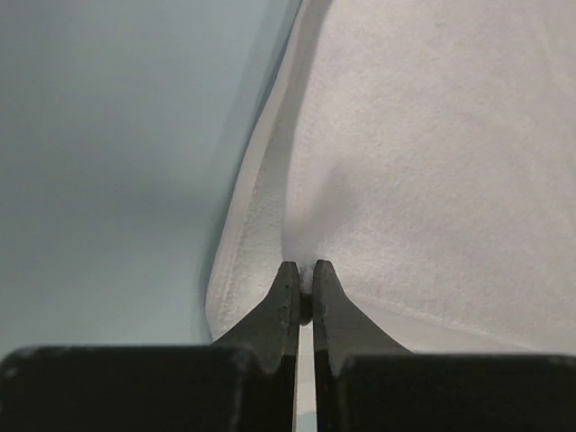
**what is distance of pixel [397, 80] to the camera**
20.4 cm.

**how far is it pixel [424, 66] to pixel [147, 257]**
It's about 15.7 cm.

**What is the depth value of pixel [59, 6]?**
13.6 cm.

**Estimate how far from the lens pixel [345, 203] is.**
The depth is 19.5 cm.

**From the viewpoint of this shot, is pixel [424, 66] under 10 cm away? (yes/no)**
No

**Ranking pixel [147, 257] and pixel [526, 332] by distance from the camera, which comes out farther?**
Farther: pixel [526, 332]

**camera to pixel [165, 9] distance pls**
Roughly 15.2 cm from the viewpoint.

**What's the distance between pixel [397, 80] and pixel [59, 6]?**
Straight line: 14.0 cm.

